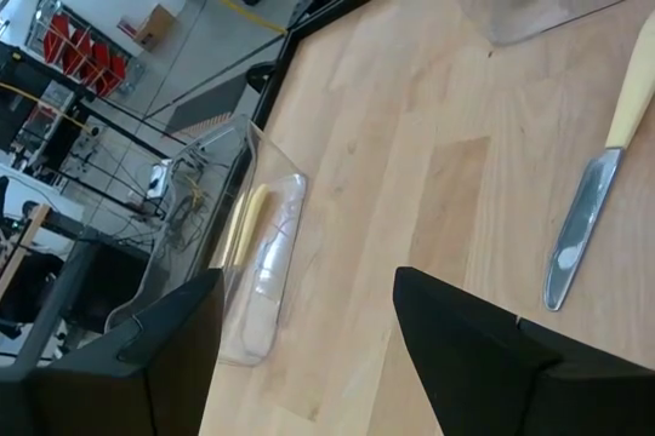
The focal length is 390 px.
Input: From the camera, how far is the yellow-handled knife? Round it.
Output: 23 centimeters
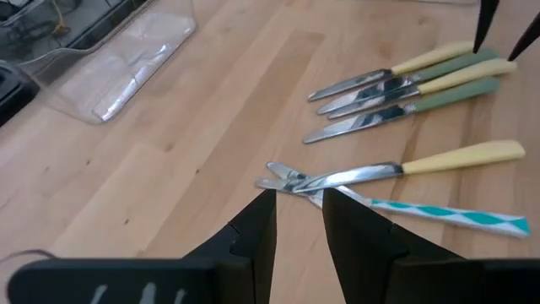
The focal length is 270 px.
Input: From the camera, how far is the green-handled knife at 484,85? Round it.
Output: 30 centimeters
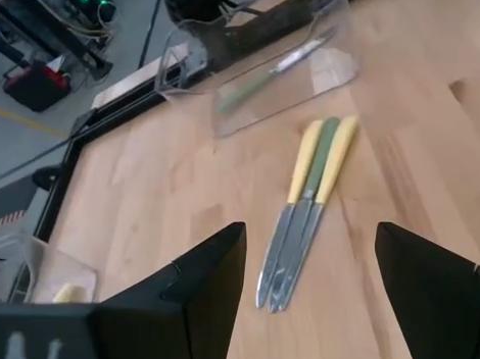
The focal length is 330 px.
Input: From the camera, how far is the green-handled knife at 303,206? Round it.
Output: 35 centimeters
